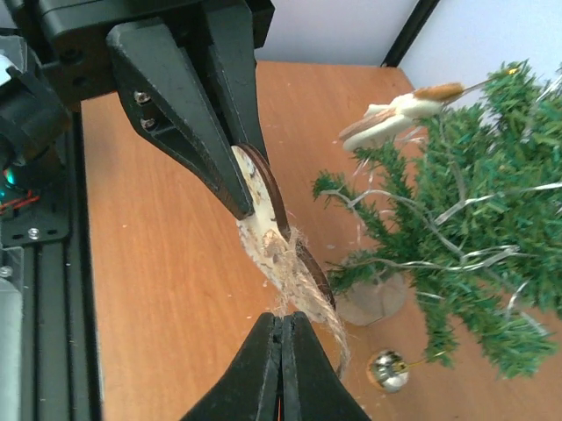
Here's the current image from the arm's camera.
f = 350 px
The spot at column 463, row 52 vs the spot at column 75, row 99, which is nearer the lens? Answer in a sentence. Of the spot at column 463, row 52 and the spot at column 75, row 99, the lower depth value goes to the spot at column 75, row 99.
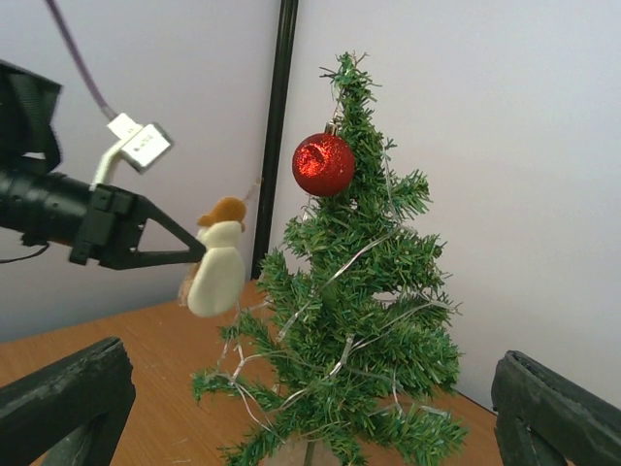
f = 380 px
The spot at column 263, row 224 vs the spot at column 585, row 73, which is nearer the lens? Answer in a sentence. Of the spot at column 263, row 224 and the spot at column 585, row 73, the lower depth value goes to the spot at column 585, row 73.
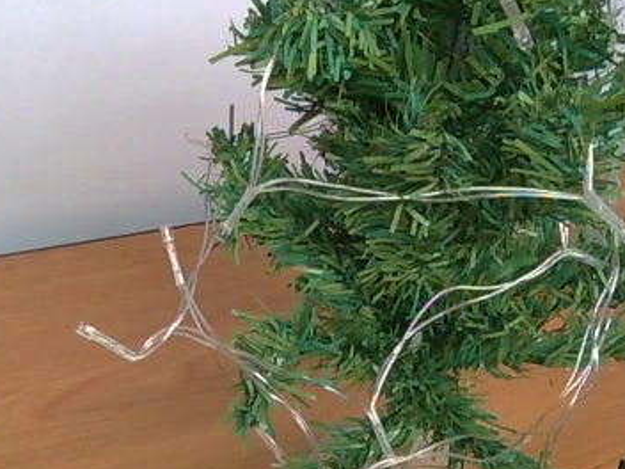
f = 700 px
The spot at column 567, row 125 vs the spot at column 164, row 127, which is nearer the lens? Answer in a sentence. Of the spot at column 567, row 125 and the spot at column 164, row 127, the lower depth value goes to the spot at column 567, row 125.
